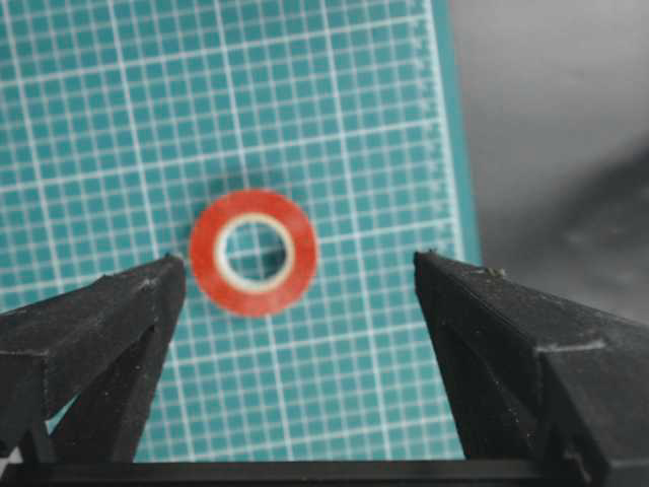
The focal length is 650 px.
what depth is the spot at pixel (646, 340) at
9 centimetres
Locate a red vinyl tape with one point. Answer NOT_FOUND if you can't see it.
(255, 253)
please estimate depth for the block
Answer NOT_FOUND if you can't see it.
NOT_FOUND
